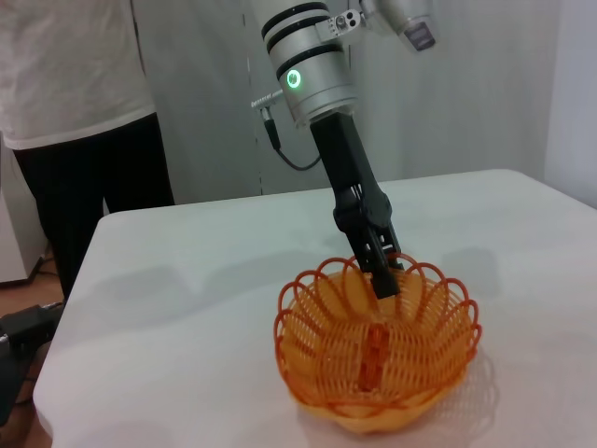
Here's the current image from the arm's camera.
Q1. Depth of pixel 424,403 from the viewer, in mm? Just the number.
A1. 339

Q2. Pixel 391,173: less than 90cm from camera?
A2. no

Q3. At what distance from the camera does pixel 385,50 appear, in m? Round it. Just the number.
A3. 1.55

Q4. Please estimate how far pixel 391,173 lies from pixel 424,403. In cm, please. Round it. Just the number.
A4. 135

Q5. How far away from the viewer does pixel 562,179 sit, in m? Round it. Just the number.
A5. 0.80

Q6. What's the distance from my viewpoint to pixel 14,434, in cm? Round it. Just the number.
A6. 129

